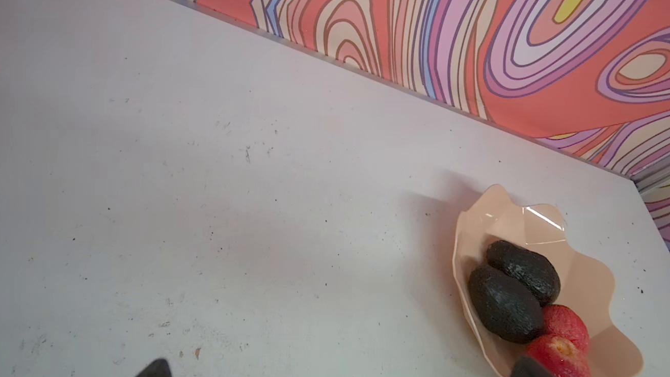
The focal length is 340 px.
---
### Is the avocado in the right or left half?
Right.

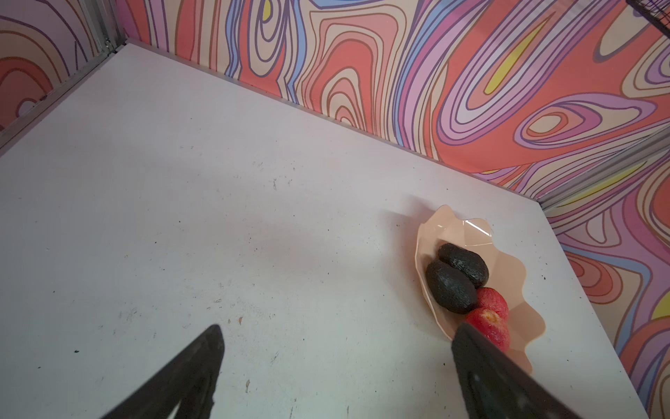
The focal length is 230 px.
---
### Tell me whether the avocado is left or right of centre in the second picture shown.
Right.

